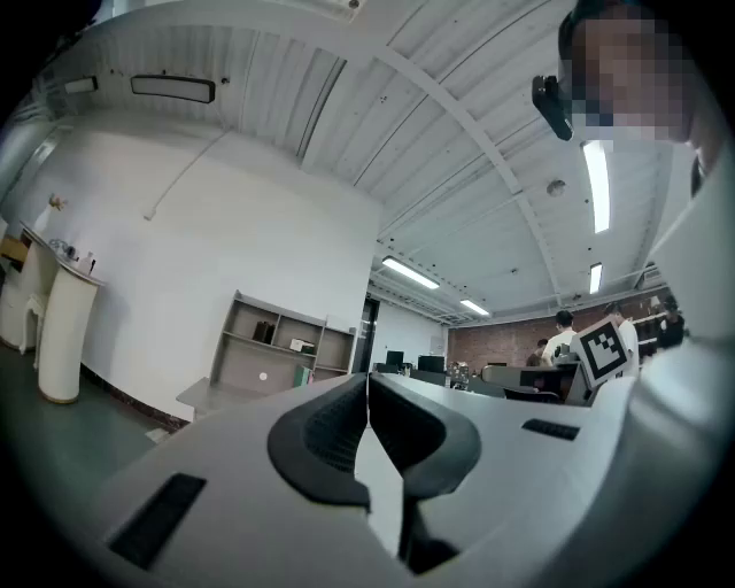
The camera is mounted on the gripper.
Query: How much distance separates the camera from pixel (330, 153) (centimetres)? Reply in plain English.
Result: It's 152.1 centimetres away.
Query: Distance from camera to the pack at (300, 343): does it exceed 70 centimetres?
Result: Yes.
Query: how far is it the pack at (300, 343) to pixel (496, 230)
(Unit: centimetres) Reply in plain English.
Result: 270.6 centimetres or so.
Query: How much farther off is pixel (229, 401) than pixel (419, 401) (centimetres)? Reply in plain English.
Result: Just about 57.9 centimetres.
